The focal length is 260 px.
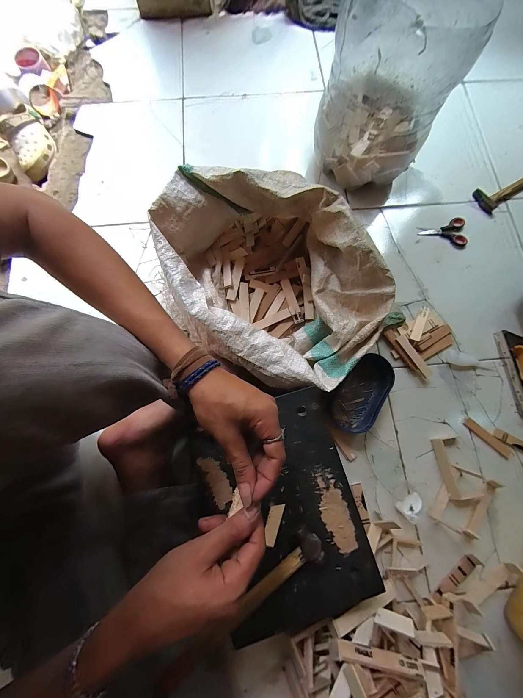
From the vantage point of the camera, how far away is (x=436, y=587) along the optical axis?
0.440m

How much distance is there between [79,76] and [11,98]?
194 millimetres

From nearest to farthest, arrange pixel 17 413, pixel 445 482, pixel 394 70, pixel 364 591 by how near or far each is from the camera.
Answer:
pixel 17 413, pixel 364 591, pixel 394 70, pixel 445 482

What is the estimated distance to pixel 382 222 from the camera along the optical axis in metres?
0.617

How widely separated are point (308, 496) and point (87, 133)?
0.967 metres

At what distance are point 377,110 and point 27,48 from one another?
101.5cm

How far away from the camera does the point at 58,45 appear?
77.7 centimetres

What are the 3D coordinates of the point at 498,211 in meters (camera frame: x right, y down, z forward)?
(0.569, -0.331, 0.628)

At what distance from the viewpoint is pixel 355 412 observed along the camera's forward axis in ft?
1.698

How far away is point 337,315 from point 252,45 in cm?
88.5

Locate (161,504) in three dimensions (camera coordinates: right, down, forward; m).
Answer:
(-0.163, 0.253, 0.425)

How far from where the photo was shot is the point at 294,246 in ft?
1.847

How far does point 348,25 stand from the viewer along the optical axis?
41.0 centimetres

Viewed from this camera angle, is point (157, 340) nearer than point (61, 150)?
Yes

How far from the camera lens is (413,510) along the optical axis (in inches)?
18.35

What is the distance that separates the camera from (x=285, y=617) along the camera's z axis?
33.3 centimetres

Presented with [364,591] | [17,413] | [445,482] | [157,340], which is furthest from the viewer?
[445,482]

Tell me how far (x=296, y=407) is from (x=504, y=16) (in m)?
1.153

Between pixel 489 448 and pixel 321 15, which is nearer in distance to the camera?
pixel 489 448

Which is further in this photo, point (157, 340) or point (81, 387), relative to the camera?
point (157, 340)

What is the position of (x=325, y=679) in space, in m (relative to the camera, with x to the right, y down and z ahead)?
(0.093, 0.480, 0.379)

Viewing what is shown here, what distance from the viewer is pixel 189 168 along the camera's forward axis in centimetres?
44.0

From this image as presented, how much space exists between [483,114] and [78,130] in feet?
3.535
